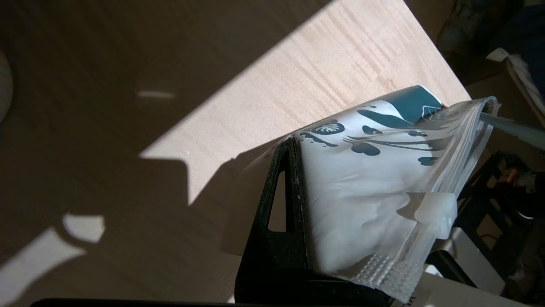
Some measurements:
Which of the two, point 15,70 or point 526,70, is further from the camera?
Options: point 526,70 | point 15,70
point 526,70
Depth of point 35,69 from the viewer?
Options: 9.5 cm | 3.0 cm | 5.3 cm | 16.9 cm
16.9 cm
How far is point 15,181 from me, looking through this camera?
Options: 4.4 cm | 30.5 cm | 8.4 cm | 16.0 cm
16.0 cm
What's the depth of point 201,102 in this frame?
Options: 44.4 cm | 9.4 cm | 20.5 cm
20.5 cm
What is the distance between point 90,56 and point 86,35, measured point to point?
1.4 cm.
